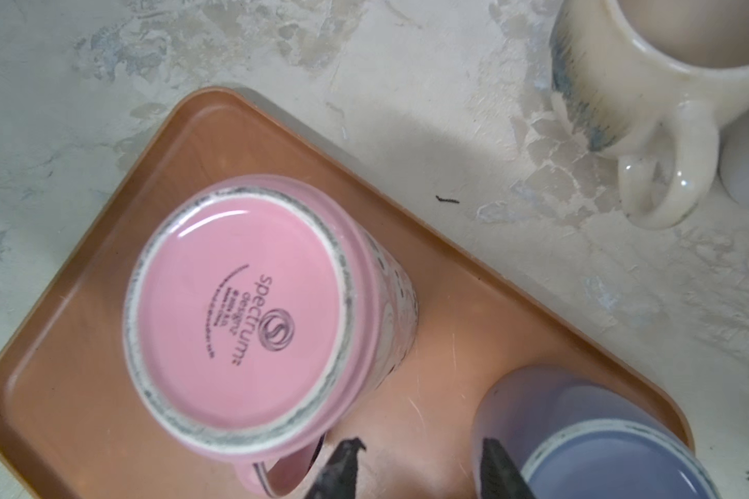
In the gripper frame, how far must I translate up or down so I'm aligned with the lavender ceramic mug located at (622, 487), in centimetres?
The up/down move of the end effector in its own frame that lines it up with the lavender ceramic mug located at (622, 487) is 2.9 centimetres down.
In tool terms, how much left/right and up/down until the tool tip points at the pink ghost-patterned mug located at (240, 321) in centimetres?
To center the pink ghost-patterned mug located at (240, 321) on the tool axis, the gripper moves 5.5 centimetres to the left and 2.3 centimetres up.
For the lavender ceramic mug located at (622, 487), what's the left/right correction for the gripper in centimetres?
The lateral offset of the lavender ceramic mug located at (622, 487) from the gripper fingertips is 7.1 centimetres to the right.
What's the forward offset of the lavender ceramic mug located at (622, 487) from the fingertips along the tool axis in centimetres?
The gripper's remaining advance to be level with the lavender ceramic mug located at (622, 487) is 1.2 centimetres.
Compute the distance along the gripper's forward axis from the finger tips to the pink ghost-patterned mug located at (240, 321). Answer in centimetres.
The along-axis distance from the fingertips to the pink ghost-patterned mug located at (240, 321) works out to 3.0 centimetres.
